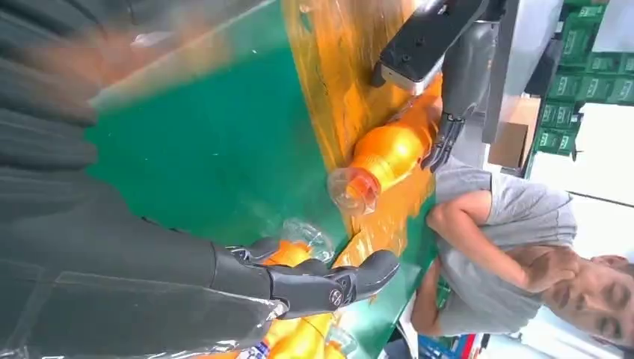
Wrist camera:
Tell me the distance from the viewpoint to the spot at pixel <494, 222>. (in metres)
0.78 m
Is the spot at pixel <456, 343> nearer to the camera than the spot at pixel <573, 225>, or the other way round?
The spot at pixel <573, 225>
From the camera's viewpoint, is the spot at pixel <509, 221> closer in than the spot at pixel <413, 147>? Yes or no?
No
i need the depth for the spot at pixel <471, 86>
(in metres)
0.37 m
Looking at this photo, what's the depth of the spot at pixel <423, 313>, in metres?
0.90 m
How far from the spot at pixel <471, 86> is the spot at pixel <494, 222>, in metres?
0.53 m
